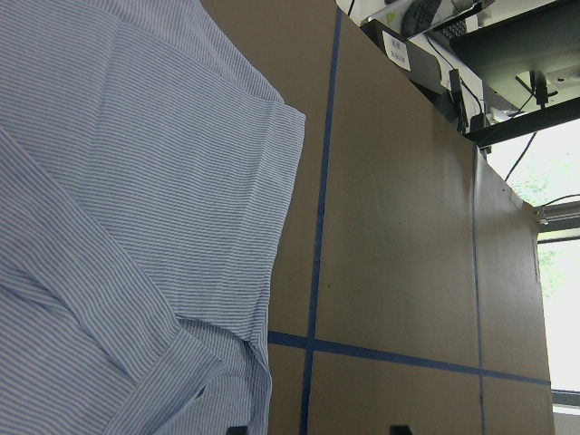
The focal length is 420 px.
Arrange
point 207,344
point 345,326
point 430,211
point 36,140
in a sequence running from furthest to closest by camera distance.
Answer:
point 430,211 > point 345,326 > point 207,344 > point 36,140

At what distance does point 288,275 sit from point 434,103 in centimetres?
63.9

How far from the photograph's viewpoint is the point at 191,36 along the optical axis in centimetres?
33.4

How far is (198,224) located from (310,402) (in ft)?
0.612

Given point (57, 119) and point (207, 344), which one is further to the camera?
point (207, 344)

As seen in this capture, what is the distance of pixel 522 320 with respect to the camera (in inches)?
33.33

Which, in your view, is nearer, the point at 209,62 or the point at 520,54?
the point at 209,62

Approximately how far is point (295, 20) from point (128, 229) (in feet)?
1.000

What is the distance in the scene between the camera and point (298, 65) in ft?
1.434

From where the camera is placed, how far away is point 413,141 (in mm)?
612

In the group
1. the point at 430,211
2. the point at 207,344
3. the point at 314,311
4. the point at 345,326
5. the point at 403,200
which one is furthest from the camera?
the point at 430,211

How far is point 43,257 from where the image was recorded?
0.745ft

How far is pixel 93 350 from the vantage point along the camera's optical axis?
238 millimetres

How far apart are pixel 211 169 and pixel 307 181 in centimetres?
11.9

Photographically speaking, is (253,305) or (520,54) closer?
(253,305)

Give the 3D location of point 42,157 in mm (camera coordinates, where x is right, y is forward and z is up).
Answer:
(-140, 237, 35)

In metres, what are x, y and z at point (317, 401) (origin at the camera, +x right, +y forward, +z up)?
(0.024, 0.373, -0.160)

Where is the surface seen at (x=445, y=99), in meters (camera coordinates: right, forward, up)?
(0.333, 0.906, 0.260)

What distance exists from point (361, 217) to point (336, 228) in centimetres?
5.0

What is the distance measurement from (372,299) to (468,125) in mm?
736

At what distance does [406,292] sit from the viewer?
522mm

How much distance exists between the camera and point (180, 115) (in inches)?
12.33

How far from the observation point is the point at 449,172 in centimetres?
69.2
